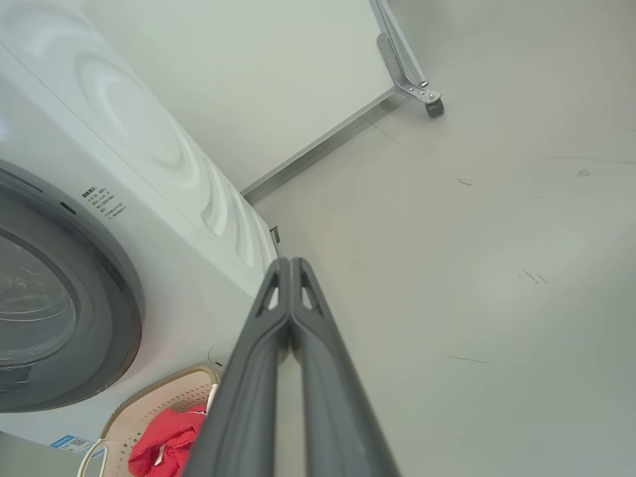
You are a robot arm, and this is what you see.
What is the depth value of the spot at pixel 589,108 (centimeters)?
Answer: About 68.0 centimeters.
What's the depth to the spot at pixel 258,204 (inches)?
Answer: About 45.2 inches.
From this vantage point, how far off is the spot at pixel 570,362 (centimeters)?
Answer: About 42.0 centimeters.
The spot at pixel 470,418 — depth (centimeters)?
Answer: About 42.7 centimeters.
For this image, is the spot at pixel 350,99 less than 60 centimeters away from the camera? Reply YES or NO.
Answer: NO.
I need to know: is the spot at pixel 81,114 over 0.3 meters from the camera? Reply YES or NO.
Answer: YES.
